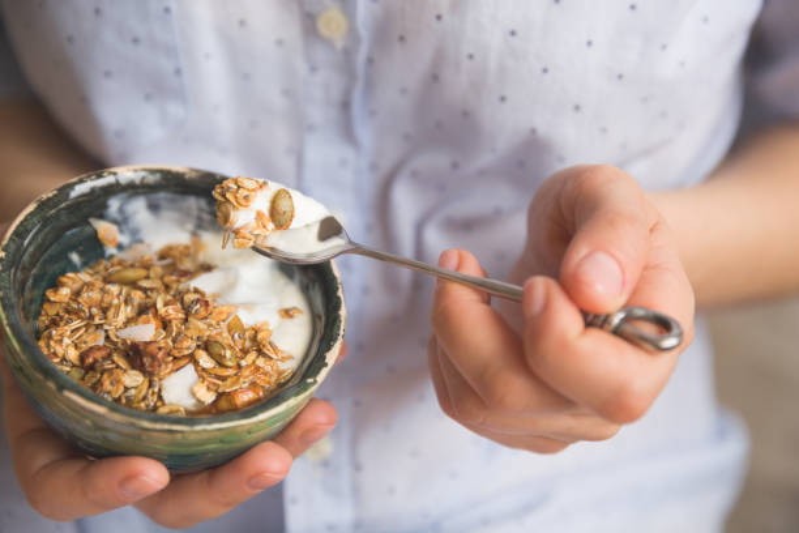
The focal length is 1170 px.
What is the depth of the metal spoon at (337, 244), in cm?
33.5
